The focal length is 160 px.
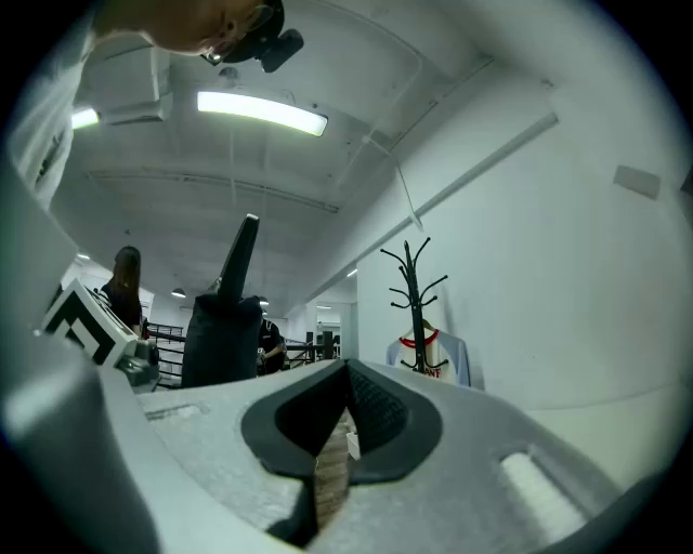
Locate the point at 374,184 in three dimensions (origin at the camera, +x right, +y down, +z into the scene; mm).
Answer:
(361, -1213, 2020)

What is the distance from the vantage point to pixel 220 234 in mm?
3391

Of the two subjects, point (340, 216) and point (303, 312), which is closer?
point (340, 216)

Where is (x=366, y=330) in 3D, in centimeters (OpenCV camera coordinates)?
(21.4, 61.8, 174.7)

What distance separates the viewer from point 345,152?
6.414ft

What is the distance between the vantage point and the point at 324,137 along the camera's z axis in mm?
1749

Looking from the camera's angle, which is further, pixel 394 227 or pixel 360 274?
pixel 360 274

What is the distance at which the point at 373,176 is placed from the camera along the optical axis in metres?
2.074

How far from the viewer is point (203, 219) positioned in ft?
9.418

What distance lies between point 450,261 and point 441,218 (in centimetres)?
36.0

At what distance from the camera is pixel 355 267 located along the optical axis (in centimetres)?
235.7

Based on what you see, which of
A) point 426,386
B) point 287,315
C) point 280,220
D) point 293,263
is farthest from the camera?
point 287,315

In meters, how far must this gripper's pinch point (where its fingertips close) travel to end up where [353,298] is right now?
5.375

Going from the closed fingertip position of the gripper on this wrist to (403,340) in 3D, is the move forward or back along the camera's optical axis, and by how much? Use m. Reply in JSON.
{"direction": "forward", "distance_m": 0.795}

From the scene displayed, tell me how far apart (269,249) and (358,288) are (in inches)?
132.56

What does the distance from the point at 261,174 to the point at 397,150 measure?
205.4cm

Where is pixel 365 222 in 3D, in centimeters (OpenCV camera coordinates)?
(24.0, -68.8, 208.2)

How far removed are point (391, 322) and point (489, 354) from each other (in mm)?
847

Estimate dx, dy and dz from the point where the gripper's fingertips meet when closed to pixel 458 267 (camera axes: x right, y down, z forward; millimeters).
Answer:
(733, -98, 841)

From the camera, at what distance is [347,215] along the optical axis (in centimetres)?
266.1

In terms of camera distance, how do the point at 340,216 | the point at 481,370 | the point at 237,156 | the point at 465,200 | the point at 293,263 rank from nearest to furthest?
the point at 481,370
the point at 465,200
the point at 237,156
the point at 340,216
the point at 293,263

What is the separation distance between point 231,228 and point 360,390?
436.7cm

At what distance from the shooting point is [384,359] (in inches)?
54.98

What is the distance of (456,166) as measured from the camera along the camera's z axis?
94.0cm

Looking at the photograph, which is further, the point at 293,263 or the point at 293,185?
the point at 293,263

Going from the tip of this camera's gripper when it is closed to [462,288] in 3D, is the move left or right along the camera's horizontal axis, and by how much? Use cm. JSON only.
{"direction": "right", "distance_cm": 72.9}

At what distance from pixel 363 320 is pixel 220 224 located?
3751mm
